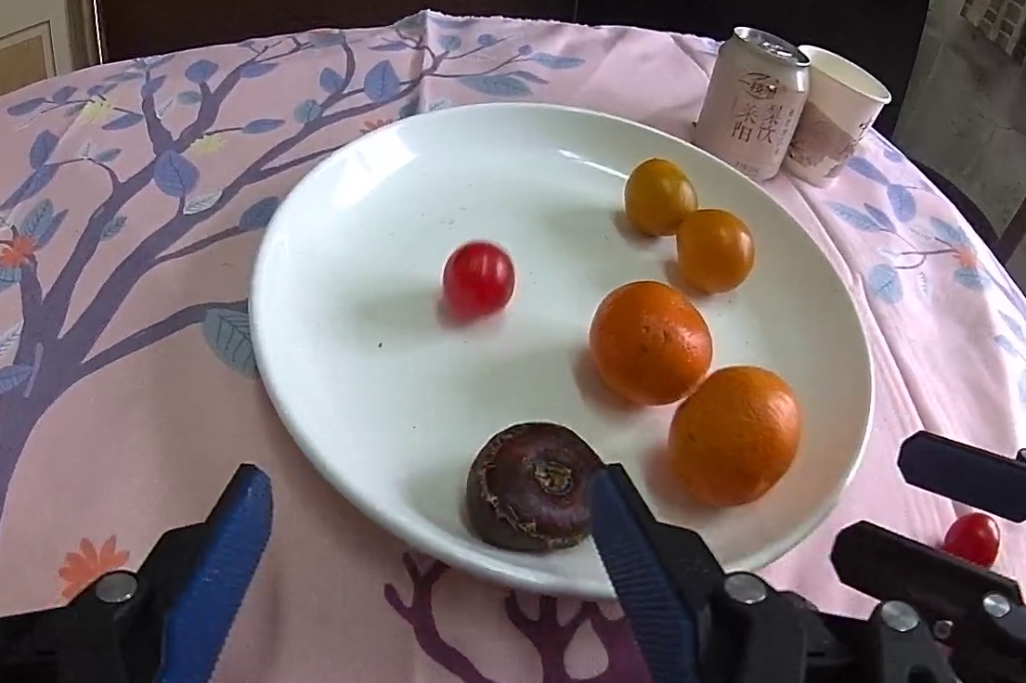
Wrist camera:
### Sliding the tomato near x=481, y=271 straight sideways in the image until it meets the paper cup, which direction would it travel: left or right?
right

### If a loop walks image rows from top to bottom, which of the tomato near x=481, y=271 or the paper cup does it hit first?
the paper cup

### Turning the picture a quarter turn clockwise, is the paper cup then below or above the tomato near x=481, y=271?
below

